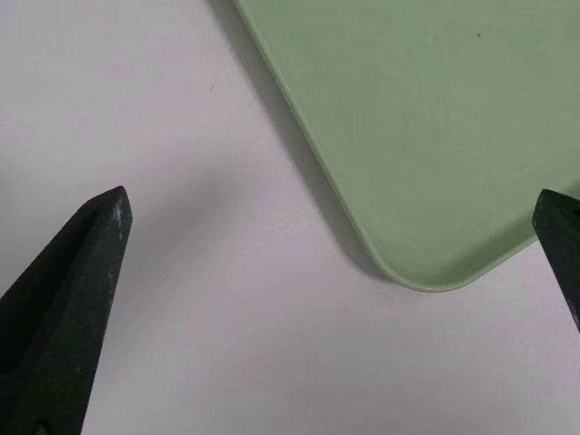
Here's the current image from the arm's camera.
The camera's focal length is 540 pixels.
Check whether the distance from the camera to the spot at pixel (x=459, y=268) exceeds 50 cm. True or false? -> false
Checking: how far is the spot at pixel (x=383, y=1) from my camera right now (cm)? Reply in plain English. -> In camera coordinates, the spot at pixel (x=383, y=1) has a depth of 21.9 cm.
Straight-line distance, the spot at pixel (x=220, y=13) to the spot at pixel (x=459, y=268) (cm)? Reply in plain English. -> The actual distance between the spot at pixel (x=220, y=13) and the spot at pixel (x=459, y=268) is close to 14.3 cm.
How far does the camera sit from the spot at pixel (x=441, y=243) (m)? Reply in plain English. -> Measured from the camera, the spot at pixel (x=441, y=243) is 0.232 m away.
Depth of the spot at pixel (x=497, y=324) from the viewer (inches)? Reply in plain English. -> From the viewpoint of this photo, the spot at pixel (x=497, y=324) is 9.6 in away.
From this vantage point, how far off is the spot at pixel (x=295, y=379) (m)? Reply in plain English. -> The camera sees the spot at pixel (x=295, y=379) at a depth of 0.228 m.
